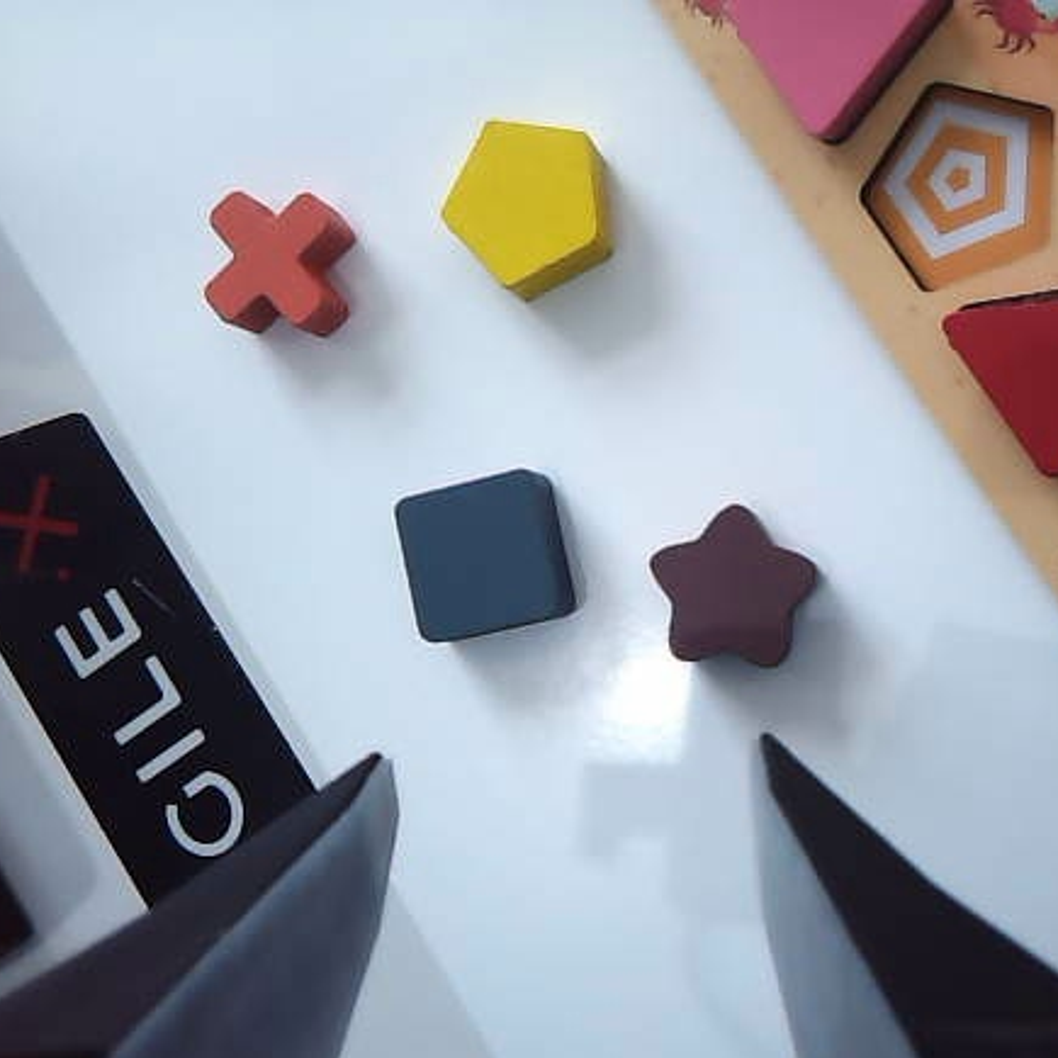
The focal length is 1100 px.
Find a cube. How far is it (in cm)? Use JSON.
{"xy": [485, 555], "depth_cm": 24.2}
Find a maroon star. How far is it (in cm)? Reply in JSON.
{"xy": [735, 587], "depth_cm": 23.0}
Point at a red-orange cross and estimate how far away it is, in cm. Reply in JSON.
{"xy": [285, 263], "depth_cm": 25.3}
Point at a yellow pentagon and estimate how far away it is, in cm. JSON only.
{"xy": [531, 207], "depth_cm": 24.1}
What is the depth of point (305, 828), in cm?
9.8
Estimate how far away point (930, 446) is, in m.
0.231
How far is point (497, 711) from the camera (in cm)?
24.9
